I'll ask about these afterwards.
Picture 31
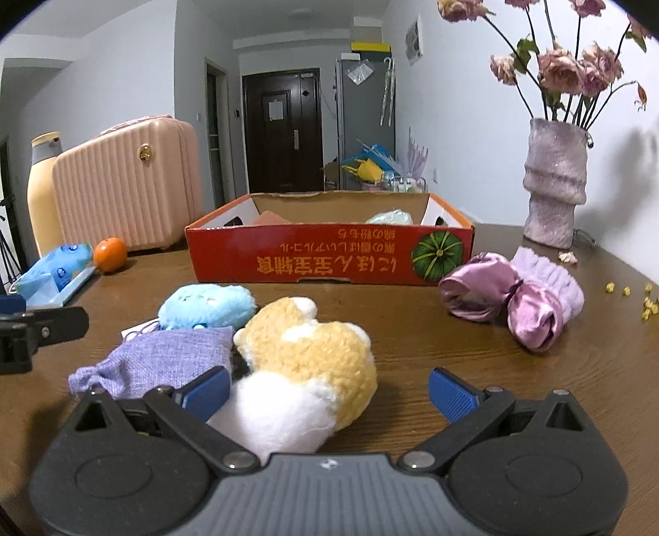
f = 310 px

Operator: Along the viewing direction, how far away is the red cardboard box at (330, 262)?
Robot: 330 mm
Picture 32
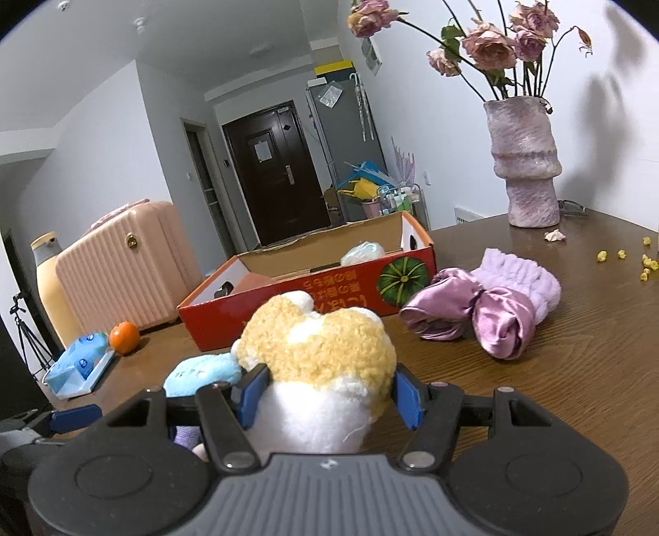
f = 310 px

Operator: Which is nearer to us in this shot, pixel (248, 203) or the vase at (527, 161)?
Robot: The vase at (527, 161)
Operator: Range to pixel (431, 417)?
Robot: 75 mm
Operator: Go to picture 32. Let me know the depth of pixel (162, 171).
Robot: 2324 mm
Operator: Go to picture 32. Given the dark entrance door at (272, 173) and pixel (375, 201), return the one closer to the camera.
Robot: Pixel (375, 201)
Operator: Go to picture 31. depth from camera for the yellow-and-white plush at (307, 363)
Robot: 146 mm
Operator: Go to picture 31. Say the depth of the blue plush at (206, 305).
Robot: 236 mm
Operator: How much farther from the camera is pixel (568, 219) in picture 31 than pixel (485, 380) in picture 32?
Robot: 223 mm
